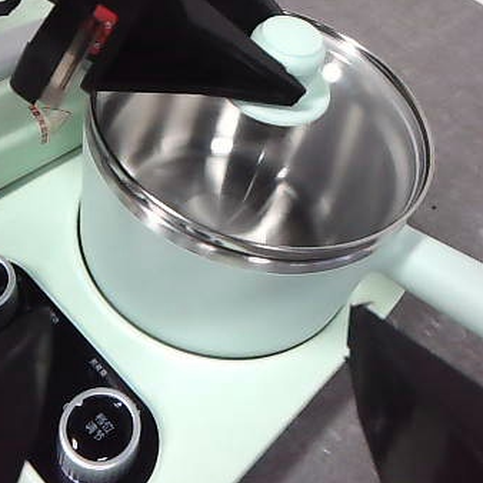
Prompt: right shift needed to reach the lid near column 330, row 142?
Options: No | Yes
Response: Yes

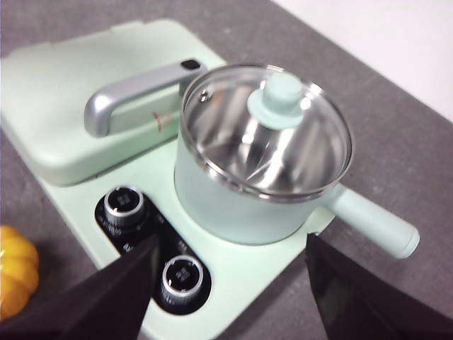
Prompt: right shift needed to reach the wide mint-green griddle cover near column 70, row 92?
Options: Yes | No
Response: No

